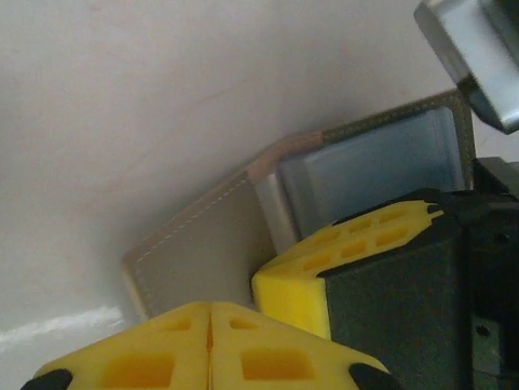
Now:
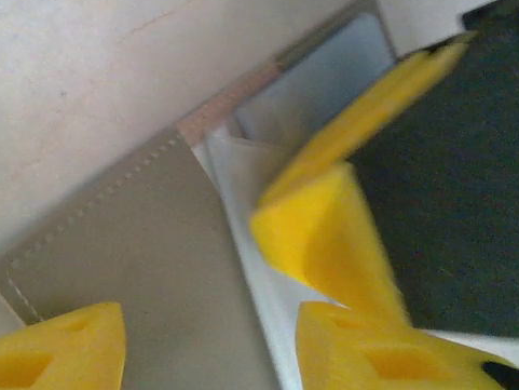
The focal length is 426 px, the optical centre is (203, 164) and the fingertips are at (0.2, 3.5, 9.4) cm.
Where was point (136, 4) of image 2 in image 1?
[196, 86]
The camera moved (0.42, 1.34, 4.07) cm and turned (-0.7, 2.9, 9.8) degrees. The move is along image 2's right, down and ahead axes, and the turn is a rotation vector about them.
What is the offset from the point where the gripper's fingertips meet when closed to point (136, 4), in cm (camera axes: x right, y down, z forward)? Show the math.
In image 1: (196, 86)
Lens distortion: small
With the camera's turn undone = (196, 86) rotated by (0.7, -2.9, -9.8) degrees = (161, 85)
Shift in y = 85 − 4 = 81 px
Pixels from centre = 85 − 164 = -79 px
Depth = (focal length × move down − pixels from centre × move ahead) / shift = (426 × 1.34 − (-79) × 4.07) / 81 = (570.84 − (-321.53)) / 81 = 892.37 / 81 = 11.0 cm
Right of the camera = (x − centre x) × depth / focal length = (136 − 203) × 11.0 / 426 = -1.7 cm
Down from the camera = (y − centre y) × depth / focal length = (4 − 164) × 11.0 / 426 = -4.1 cm
Offset = (right, down, depth) − fingertips = (-1.7, -4.1, 11.0) − (0.2, 3.5, 9.4) = (-1.9, -7.6, 1.6) cm
Between the fingers? no
